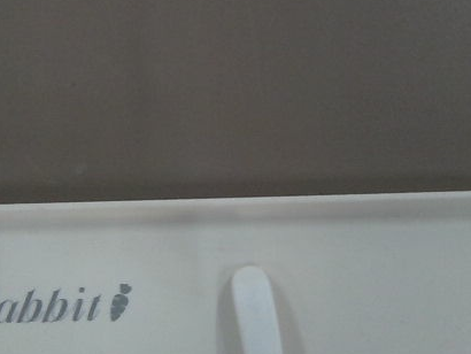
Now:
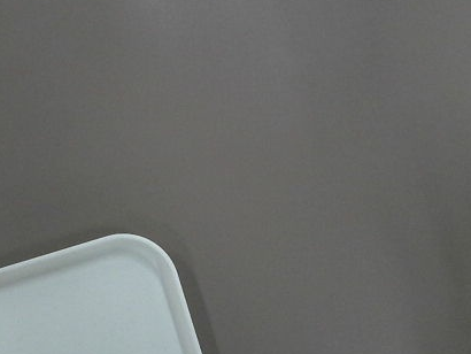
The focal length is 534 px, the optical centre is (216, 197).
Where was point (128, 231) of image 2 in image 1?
out of view
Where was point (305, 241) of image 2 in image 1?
out of view
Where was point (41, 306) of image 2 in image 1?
[368, 258]
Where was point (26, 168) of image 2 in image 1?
[391, 75]
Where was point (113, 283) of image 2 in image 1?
[465, 256]
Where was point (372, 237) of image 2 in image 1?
out of view
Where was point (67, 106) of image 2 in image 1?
[462, 5]
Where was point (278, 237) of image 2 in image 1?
out of view
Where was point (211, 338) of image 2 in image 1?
out of view
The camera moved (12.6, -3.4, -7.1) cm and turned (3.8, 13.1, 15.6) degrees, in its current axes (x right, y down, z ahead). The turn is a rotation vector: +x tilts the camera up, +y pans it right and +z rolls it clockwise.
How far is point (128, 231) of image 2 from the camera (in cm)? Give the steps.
In image 1: out of view, so can't triangulate
Depth ≈ 34.0 cm
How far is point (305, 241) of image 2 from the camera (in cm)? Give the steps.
In image 1: out of view, so can't triangulate
Depth ≈ 36.4 cm
